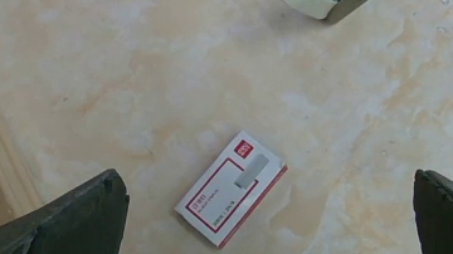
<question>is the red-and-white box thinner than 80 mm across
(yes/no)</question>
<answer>yes</answer>
